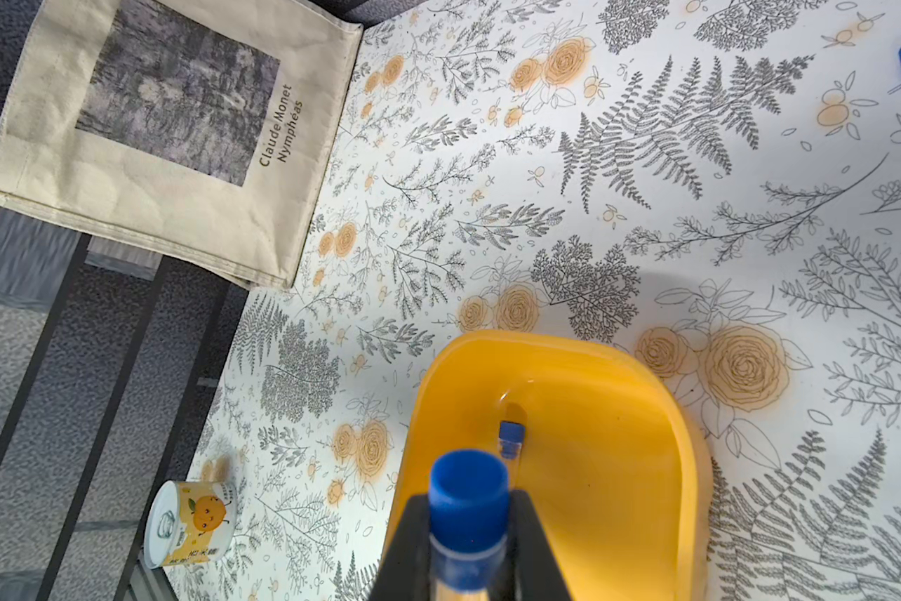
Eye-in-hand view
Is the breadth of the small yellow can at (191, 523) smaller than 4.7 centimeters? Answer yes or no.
no
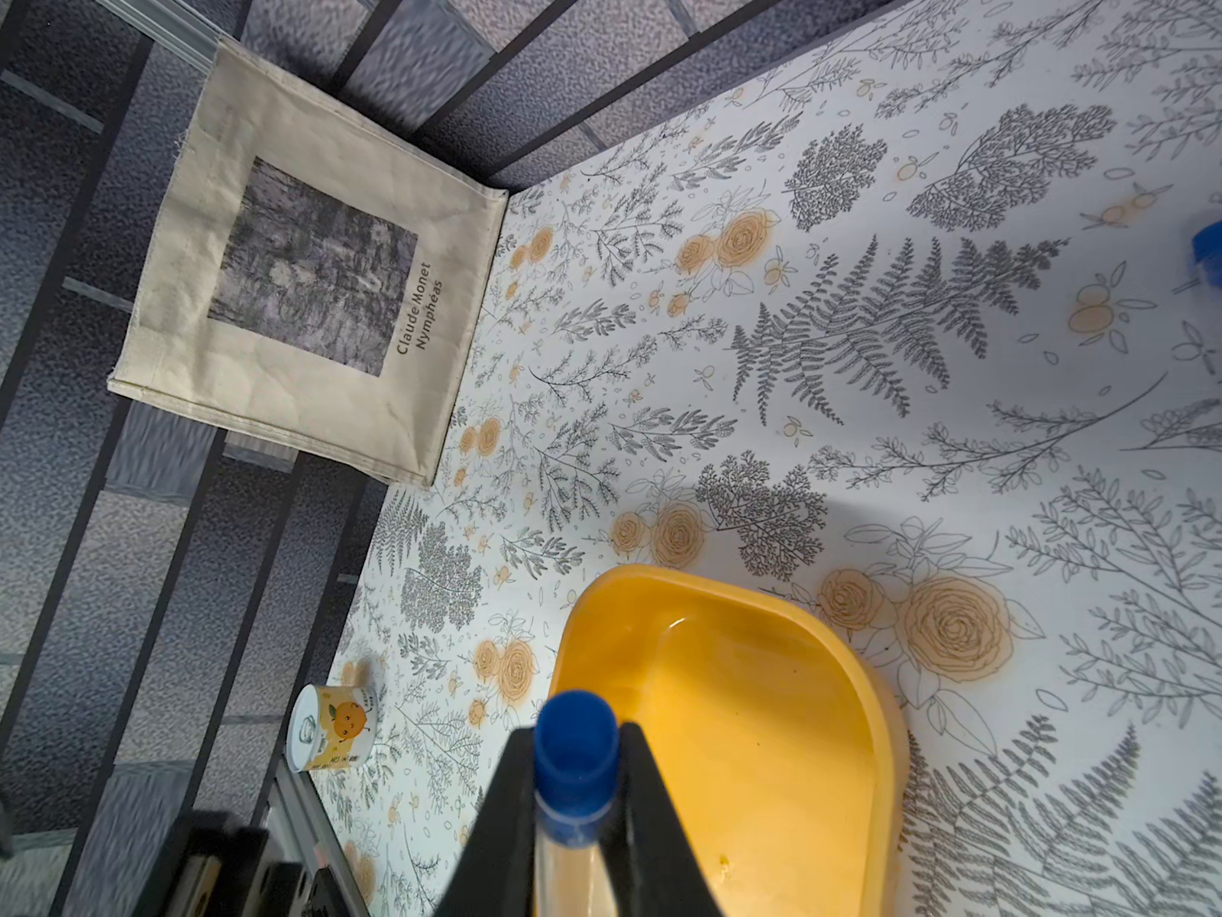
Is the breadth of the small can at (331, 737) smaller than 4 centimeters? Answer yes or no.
no
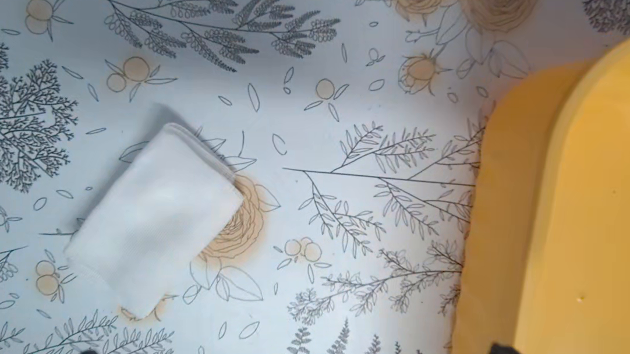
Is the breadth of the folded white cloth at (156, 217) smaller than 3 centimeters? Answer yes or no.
no
